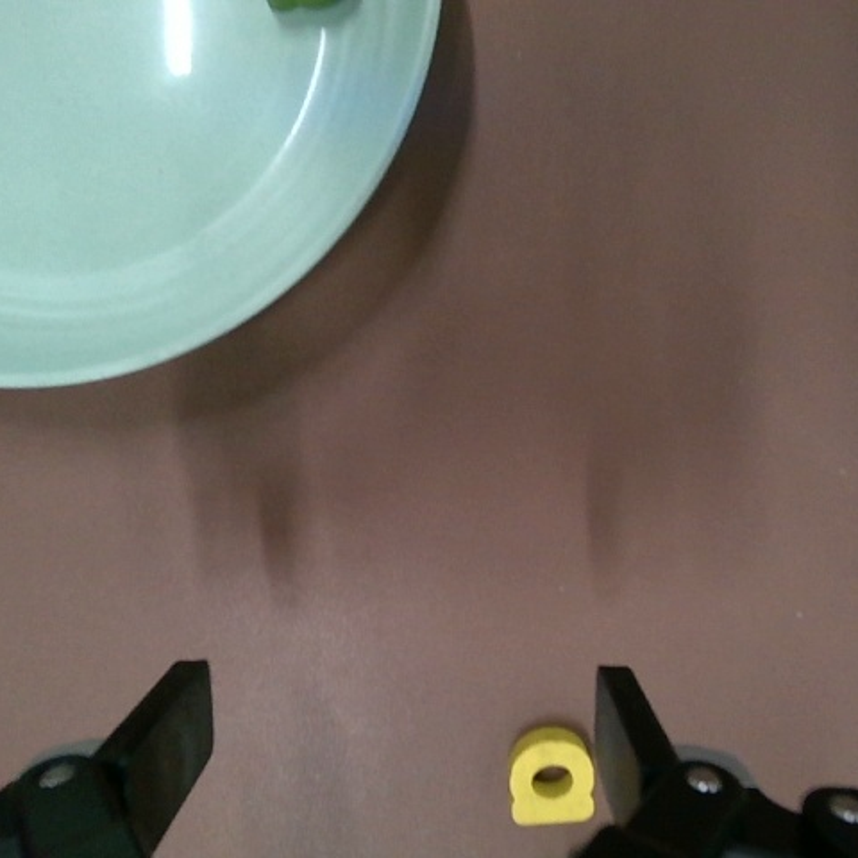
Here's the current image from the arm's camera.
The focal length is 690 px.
[request] Estimate how far the green plate at (92, 215) sits to the left or right of the gripper tips.
[reply] The horizontal offset in the image from the tool tip to the green plate at (92, 215) is 0.082 metres to the left.
[request] If we only count the gripper's forward direction, how far is the green plate at (92, 215) from the fingertips?
[reply] Projected onto the approach axis, the distance from the fingertips to the green plate at (92, 215) comes to 0.026 metres.
